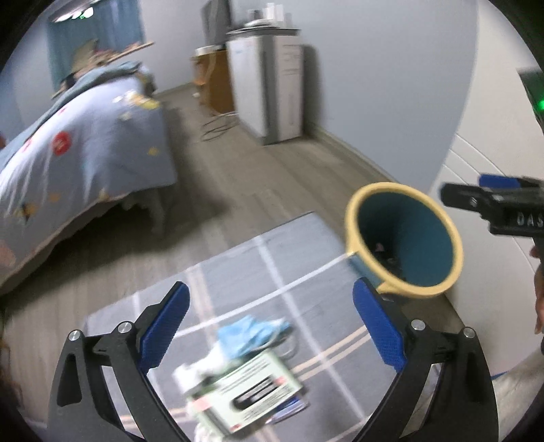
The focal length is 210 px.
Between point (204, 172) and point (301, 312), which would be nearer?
point (301, 312)

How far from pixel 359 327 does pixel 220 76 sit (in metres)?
1.55

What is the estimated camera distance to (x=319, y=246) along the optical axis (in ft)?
1.15

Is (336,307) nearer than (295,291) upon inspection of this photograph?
Yes

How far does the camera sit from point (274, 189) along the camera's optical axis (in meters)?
0.80

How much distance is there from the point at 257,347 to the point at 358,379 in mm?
149

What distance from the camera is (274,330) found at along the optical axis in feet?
0.81

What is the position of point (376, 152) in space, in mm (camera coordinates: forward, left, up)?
(728, -419, 290)

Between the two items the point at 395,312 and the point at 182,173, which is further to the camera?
the point at 182,173

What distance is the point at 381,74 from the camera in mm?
514

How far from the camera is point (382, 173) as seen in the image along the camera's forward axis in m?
0.74

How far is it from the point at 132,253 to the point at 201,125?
1018 mm

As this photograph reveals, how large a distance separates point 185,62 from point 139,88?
7.601 ft

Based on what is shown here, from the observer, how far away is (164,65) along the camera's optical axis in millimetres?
1940

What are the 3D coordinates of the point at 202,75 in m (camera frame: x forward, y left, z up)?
(1.168, 0.508, 1.076)

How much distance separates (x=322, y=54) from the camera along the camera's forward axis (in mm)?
689

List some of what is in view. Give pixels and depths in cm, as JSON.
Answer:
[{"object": "white-and-green cardboard box", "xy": [250, 394], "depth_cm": 18.7}]

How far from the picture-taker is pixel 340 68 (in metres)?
0.65
